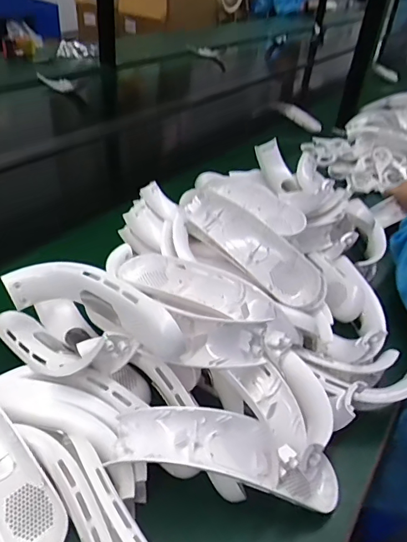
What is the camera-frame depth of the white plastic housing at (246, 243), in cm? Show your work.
Edges: (190, 198), (324, 302)
True size parallel to the image plane ≈ 18.7 cm
Apparent size = √((324 − 190)² + (302 − 198)²) = 170 px
Focal length ≈ 430 px
Depth = focal length × true size ÷ apparent size = 430 × 18.7 ÷ 170 = 47.3 cm
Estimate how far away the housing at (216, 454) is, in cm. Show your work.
Edges: (119, 426), (336, 476)
True size parallel to the image plane ≈ 18.2 cm
Apparent size = √((336 − 119)² + (476 − 426)²) = 223 px
Depth = focal length × true size ÷ apparent size = 430 × 18.2 ÷ 223 = 35.1 cm
